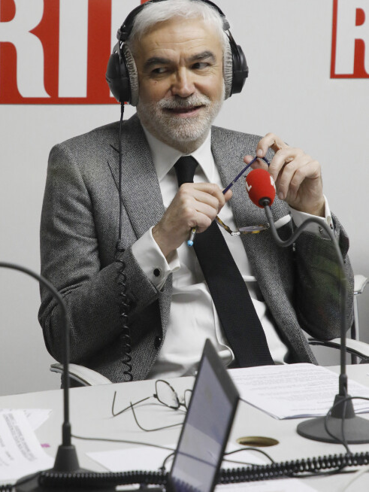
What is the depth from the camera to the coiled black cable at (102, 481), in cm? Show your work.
Opposite edges: (38, 481), (166, 480)
Physical size across the view ≈ 14.9 cm
Size in pixels = √((166 − 38)² + (481 − 480)²) = 128 px
Focal length ≈ 2320 px
Depth = focal length × physical size ÷ size in pixels = 2320 × 14.9 ÷ 128 = 270.1 cm
